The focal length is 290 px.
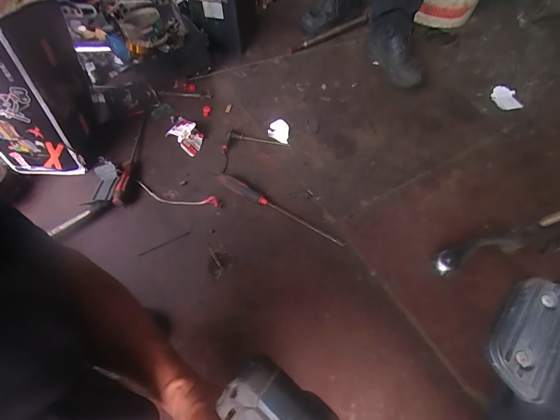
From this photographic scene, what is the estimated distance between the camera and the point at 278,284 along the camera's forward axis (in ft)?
1.860

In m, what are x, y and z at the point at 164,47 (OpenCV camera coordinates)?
(-0.354, -0.497, 0.895)

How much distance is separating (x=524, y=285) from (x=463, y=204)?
1.395 ft

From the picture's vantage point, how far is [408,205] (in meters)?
0.667

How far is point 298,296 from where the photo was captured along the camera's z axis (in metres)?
0.552

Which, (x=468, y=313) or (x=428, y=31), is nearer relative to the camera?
(x=468, y=313)

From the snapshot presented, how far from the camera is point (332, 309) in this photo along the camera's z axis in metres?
0.534

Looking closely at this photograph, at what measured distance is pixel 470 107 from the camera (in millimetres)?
805

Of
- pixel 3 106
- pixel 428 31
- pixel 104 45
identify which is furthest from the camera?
pixel 104 45

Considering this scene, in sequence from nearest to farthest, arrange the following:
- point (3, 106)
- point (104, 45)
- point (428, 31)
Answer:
point (3, 106) → point (428, 31) → point (104, 45)

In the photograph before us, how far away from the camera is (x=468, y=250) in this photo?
21.13 inches

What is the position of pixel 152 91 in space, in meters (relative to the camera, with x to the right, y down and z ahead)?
(-0.379, -0.351, 0.869)

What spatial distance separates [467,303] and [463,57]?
0.735m

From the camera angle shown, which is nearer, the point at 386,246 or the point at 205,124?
the point at 386,246

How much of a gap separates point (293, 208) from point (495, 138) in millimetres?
562

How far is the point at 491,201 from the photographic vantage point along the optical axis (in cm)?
65.9

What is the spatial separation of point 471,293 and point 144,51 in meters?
1.000

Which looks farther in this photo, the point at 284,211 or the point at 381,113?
the point at 381,113

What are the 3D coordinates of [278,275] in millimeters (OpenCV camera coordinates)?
(-3, 128, 576)

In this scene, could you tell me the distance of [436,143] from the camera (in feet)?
2.437

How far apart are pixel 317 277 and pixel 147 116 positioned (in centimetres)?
65.5

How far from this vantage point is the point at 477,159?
70.9 cm

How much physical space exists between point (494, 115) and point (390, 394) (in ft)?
2.487
